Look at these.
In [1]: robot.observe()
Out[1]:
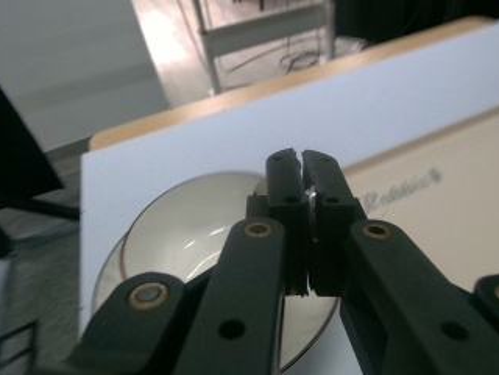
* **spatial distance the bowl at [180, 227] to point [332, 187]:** 7.2 inches
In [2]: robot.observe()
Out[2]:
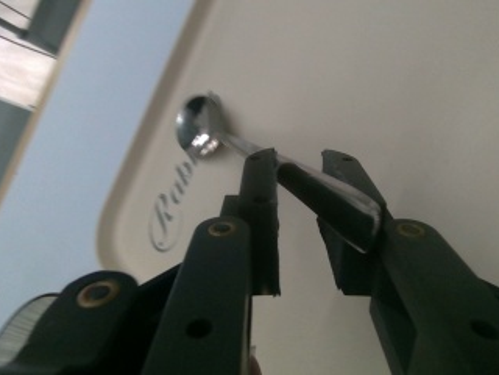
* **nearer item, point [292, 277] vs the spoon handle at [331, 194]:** the spoon handle at [331, 194]
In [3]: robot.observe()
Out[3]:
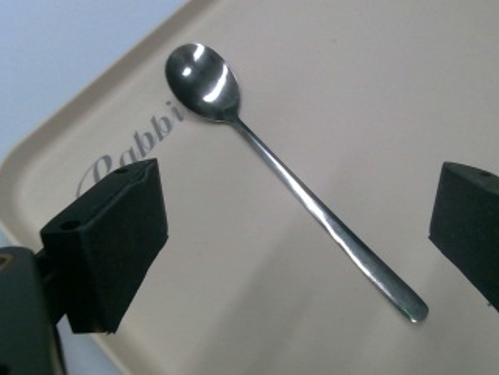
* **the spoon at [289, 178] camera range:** 6.7 inches
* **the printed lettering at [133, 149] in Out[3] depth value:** 7.7 inches
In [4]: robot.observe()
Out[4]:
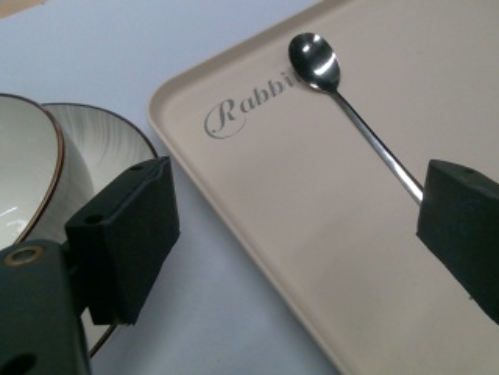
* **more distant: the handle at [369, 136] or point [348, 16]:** point [348, 16]
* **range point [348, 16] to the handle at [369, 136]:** 5.4 inches
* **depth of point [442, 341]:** 5.8 inches
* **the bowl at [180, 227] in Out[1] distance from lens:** 10.1 inches
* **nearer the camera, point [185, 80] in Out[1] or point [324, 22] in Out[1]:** point [324, 22] in Out[1]
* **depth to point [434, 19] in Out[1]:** 63.5 inches
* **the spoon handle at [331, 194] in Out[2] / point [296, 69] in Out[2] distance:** 4.3 inches
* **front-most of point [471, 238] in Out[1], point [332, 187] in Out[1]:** point [332, 187] in Out[1]
